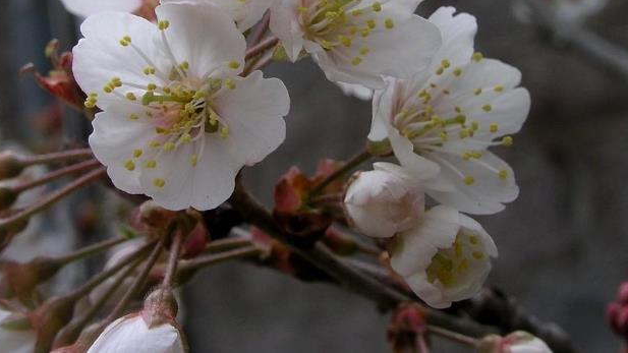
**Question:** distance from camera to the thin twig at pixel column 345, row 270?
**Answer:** 15.1 centimetres.

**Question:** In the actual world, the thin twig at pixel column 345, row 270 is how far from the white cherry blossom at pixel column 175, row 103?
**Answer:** 3.4 centimetres.

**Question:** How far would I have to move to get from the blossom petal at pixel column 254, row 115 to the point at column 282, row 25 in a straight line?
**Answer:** 1.2 centimetres.

